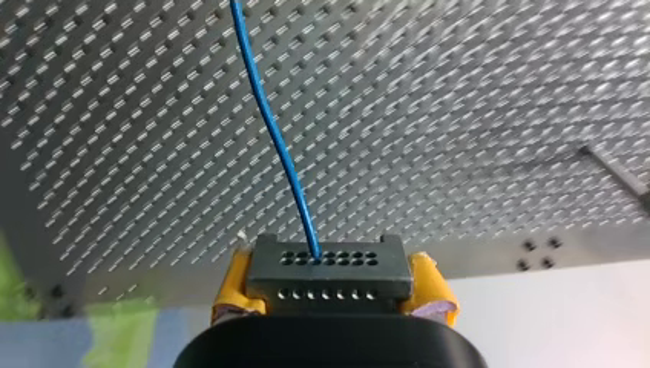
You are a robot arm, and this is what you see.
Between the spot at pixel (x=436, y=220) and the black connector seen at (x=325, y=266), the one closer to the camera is the black connector seen at (x=325, y=266).
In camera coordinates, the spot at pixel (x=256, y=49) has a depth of 0.356 meters.
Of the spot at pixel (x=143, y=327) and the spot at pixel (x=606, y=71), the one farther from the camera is the spot at pixel (x=143, y=327).
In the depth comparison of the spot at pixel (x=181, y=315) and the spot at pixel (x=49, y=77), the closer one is the spot at pixel (x=49, y=77).
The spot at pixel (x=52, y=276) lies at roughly 0.460 meters from the camera.
